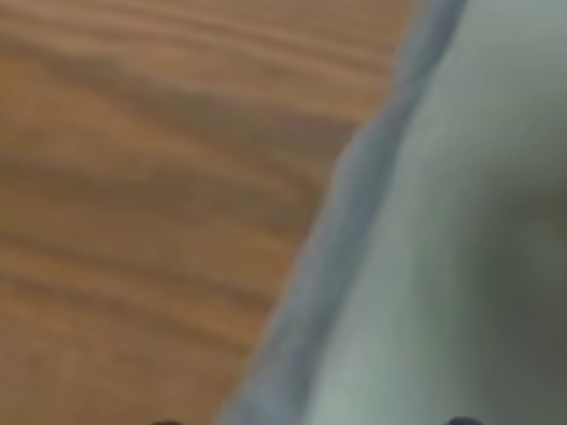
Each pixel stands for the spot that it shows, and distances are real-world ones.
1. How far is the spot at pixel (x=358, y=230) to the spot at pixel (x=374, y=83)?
about 7.6 centimeters
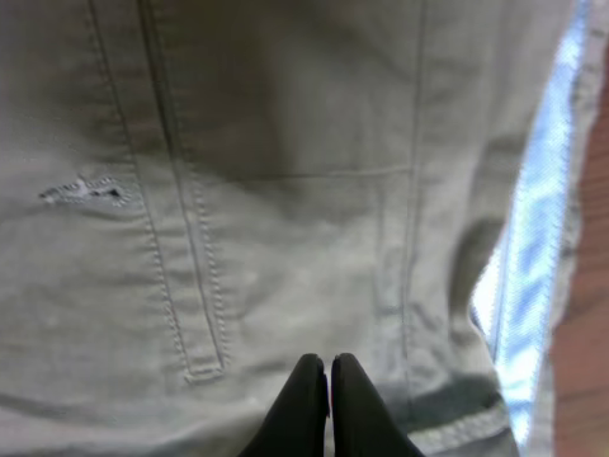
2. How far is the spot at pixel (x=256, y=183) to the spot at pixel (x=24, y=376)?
about 11.9 centimeters
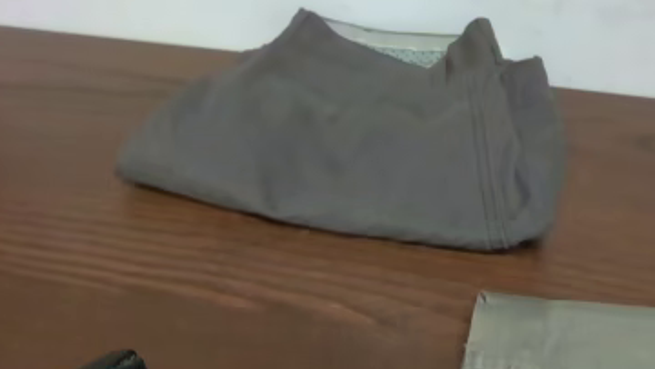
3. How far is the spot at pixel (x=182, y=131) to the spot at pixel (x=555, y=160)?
about 26.4 centimeters
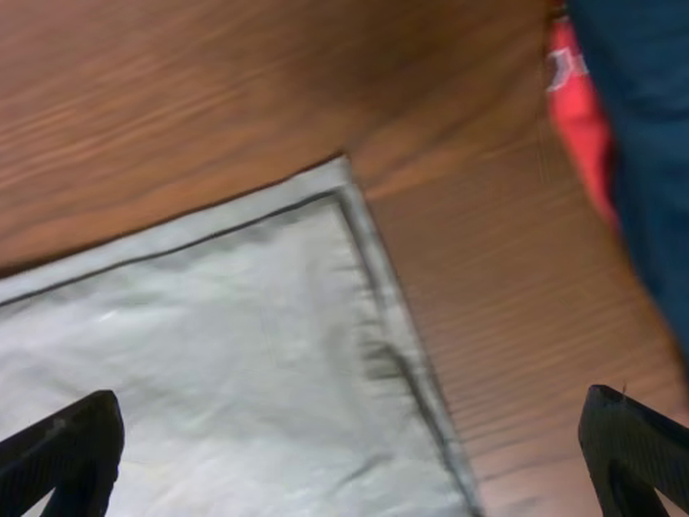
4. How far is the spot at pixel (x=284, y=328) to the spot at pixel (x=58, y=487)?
about 17.5 centimeters
